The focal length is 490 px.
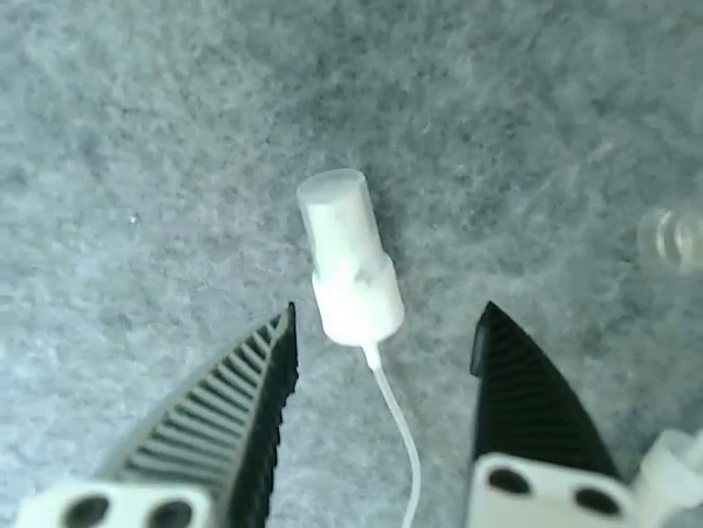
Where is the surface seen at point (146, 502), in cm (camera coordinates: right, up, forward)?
(-2.9, -3.4, 7.3)

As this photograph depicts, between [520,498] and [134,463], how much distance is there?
0.202 feet

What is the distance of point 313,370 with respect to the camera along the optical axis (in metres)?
0.185

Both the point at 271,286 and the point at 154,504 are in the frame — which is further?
the point at 271,286

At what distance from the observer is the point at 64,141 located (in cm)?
14.2

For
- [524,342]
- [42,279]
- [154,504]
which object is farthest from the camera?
[42,279]

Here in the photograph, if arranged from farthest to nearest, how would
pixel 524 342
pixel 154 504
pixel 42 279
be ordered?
1. pixel 42 279
2. pixel 524 342
3. pixel 154 504

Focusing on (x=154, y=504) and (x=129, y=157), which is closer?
(x=154, y=504)

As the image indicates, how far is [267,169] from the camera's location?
0.495 ft

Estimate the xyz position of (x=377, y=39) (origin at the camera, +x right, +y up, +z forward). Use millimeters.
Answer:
(8, 64, 138)

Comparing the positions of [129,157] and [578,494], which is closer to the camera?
[578,494]

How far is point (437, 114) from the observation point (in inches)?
5.88

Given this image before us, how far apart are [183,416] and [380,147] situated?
0.096 meters

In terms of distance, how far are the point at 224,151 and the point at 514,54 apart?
89 millimetres

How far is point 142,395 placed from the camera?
187 mm

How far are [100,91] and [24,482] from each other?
163 mm

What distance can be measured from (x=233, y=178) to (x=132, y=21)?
0.047 m

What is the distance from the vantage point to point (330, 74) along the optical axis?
140 mm

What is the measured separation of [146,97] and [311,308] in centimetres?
8.2

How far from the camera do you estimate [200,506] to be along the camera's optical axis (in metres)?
0.073

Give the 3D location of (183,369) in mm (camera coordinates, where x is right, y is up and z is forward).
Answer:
(-60, -36, 183)

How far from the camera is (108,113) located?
0.140 meters

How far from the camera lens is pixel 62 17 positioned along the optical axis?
0.417 feet
